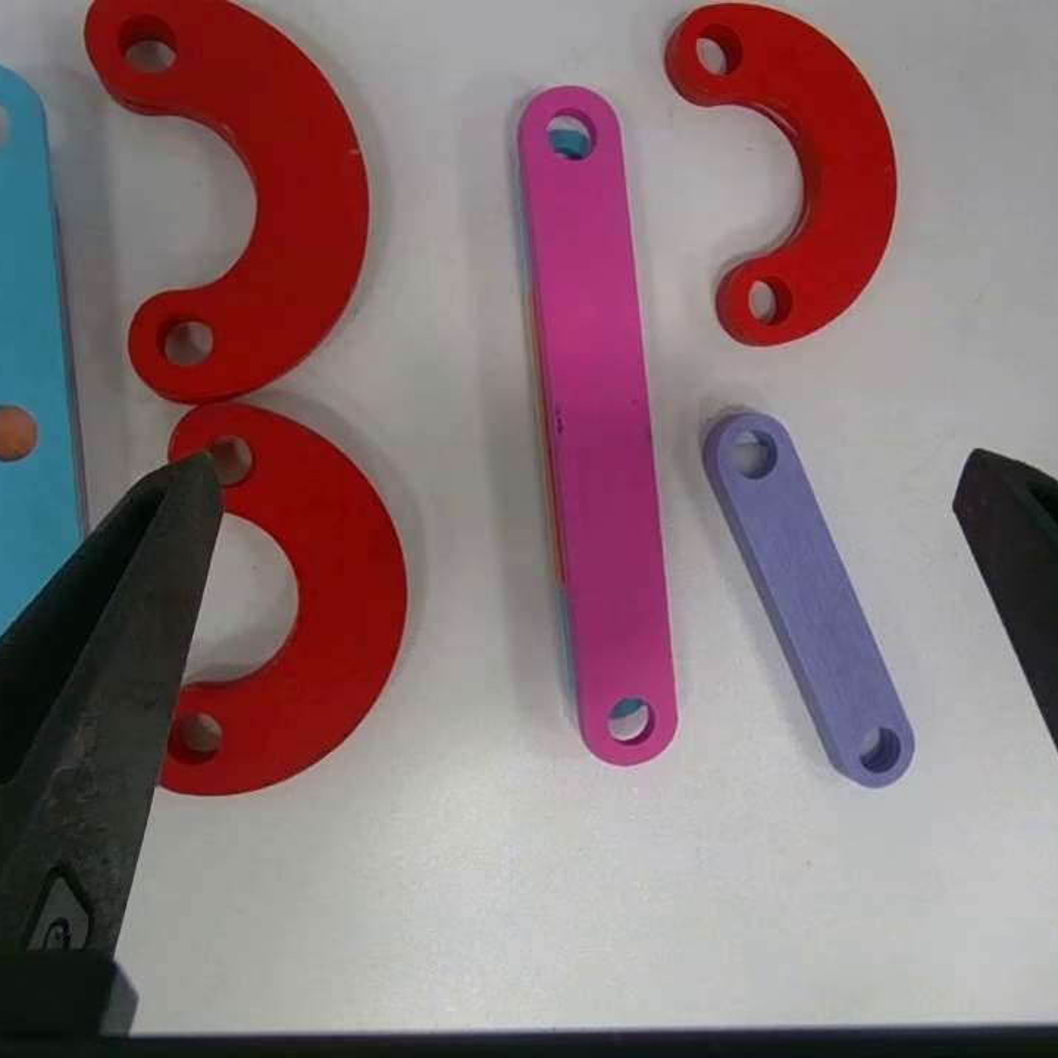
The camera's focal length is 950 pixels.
(1) What's the physical length of the pink strip near <600, 450>?
a: 0.389 metres
b: 0.227 metres
c: 0.133 metres
d: 0.665 metres
Solution: c
(2) open gripper how much for the pink strip near <600, 450>?
a: 0.045 metres
b: 0.021 metres
c: 0.096 metres
Solution: b
